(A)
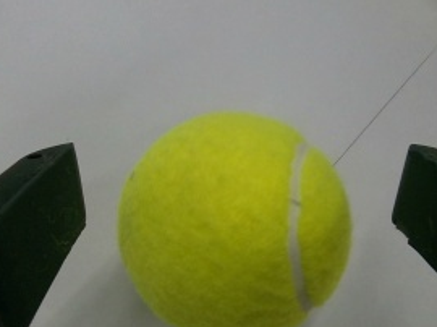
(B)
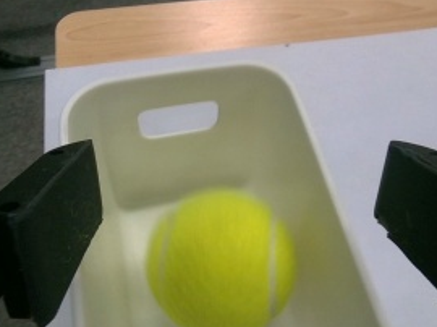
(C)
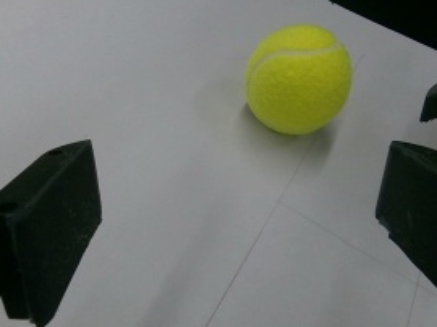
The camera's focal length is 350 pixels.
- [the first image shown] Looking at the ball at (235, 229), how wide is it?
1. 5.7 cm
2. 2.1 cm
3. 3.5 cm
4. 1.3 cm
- 1.
